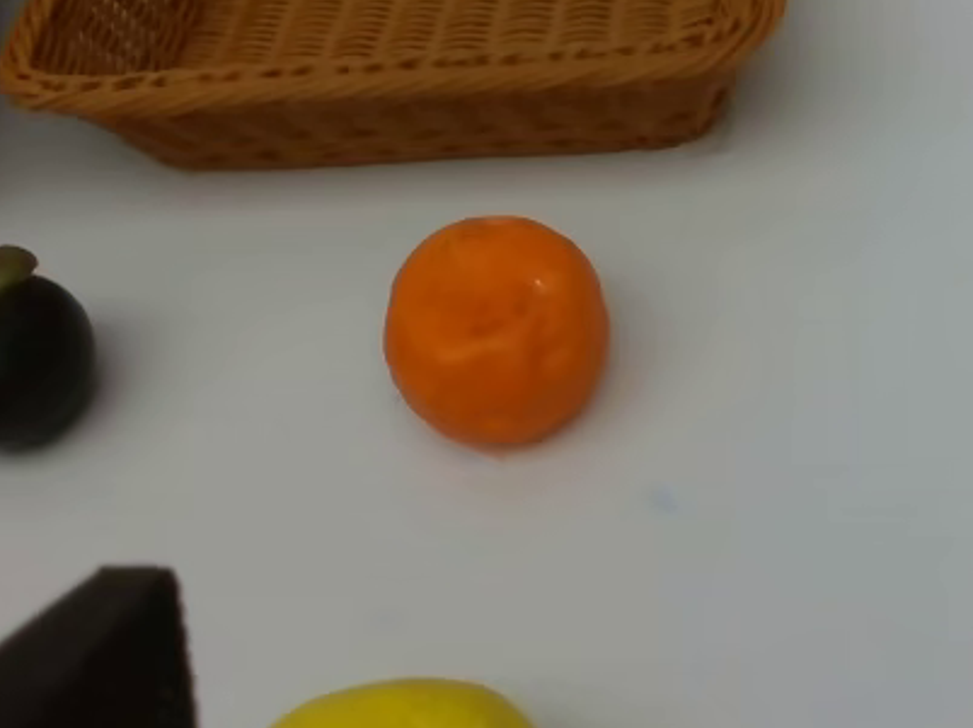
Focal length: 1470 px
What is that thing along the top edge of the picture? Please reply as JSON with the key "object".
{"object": "wicker basket"}
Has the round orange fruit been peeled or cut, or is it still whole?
Whole and unpeeled
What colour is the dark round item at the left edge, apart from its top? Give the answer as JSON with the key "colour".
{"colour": "black"}
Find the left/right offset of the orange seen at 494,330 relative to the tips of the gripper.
left: 4.4 cm
